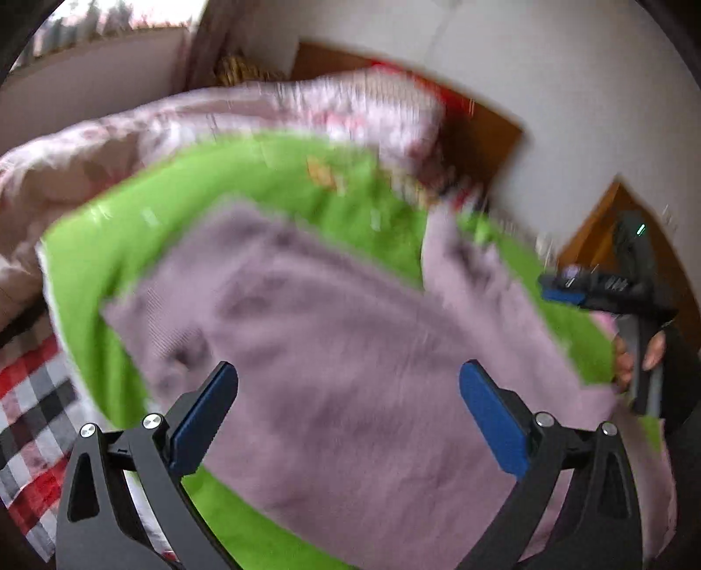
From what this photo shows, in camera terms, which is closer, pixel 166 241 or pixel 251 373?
pixel 251 373

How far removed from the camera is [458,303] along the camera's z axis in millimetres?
213

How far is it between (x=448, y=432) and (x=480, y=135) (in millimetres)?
1469

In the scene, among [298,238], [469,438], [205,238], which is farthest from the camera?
[298,238]

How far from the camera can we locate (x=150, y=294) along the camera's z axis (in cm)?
13.0

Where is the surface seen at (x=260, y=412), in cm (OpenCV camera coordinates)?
(-4.4, 6.1, 11.8)

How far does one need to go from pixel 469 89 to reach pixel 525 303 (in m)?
1.400

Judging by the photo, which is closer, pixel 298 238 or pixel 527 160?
pixel 298 238

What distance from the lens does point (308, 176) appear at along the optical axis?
0.251m

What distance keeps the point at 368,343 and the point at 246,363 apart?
7.2cm

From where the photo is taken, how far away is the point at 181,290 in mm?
139

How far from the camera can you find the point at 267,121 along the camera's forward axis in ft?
2.700

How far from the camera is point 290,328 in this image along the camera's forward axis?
14.9 cm

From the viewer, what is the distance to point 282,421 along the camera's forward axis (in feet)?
0.389

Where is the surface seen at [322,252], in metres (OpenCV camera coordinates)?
(-0.019, -0.026, 0.194)

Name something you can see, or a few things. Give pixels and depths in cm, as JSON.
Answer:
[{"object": "green blanket", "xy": [262, 175], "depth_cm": 22.8}, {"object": "mauve pants", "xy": [332, 350], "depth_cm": 14.9}]

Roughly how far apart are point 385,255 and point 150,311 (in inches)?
6.85

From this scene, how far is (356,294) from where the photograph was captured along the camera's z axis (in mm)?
179
